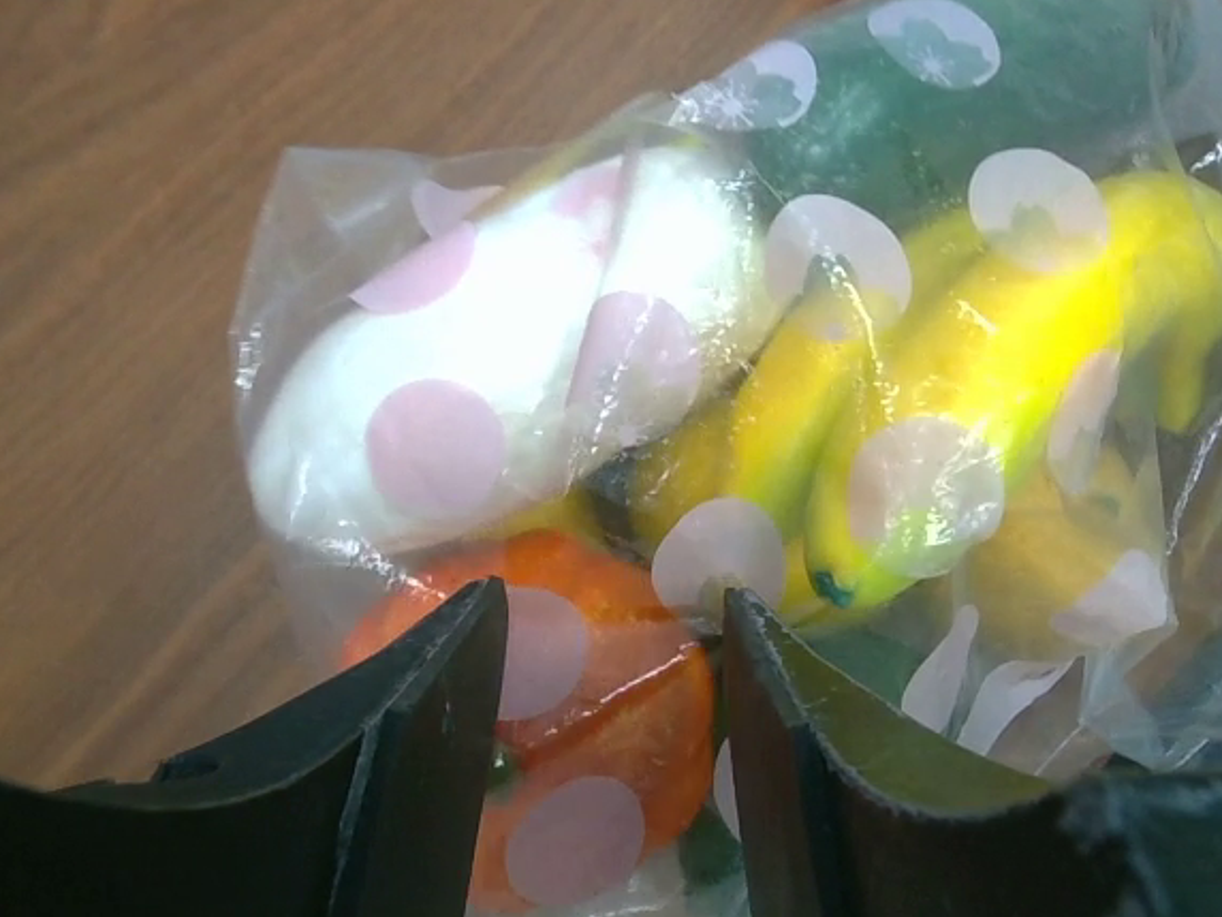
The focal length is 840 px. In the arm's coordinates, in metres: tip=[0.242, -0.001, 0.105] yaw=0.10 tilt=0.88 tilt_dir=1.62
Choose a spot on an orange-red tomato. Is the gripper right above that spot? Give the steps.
Orange-red tomato: pixel (633, 721)
Going straight down, the gripper lands at: (613, 604)
Error right in the image ≈ 0.004 m
Error up in the image ≈ -0.020 m
Image right, in the arm's axes = (cos(yaw), sin(yaw)) = (cos(0.10), sin(0.10)) = (0.995, 0.100)
Image up, in the arm's axes = (-sin(yaw), cos(yaw)) = (-0.100, 0.995)
Move = error right × image right + error up × image up = 0.004 × (0.995, 0.100) + (-0.020) × (-0.100, 0.995) = (0.006, -0.019) m
New position = tip + move = (0.242, -0.001) + (0.006, -0.019) = (0.248, -0.020) m
Distance to move = √(0.006² + (-0.019)²) = 0.01992 m
Lined up (within 0.02 m)? 0.01992 < 0.02, so yes
